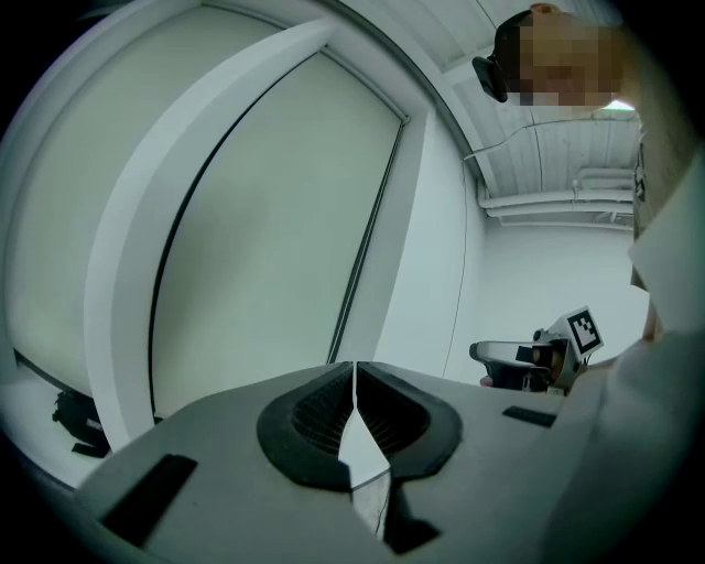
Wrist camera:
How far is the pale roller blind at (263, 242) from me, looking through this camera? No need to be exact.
The pale roller blind at (263, 242) sits about 59 cm away.
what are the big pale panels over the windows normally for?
They're blinds, used to block or soften light coming through the windows.
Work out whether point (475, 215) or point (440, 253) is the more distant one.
Point (475, 215) is the more distant one.
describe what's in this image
An upward fisheye view from a gripper shows its black and grey jaws, windows with pale blinds, a white ceiling with pipes, a person with a blurred face, and another device carrying a black-and-white square marker.
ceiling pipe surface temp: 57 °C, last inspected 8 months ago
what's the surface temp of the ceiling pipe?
57 °C
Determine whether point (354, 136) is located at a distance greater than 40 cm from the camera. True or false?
true
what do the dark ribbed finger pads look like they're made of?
black rubber or soft plastic
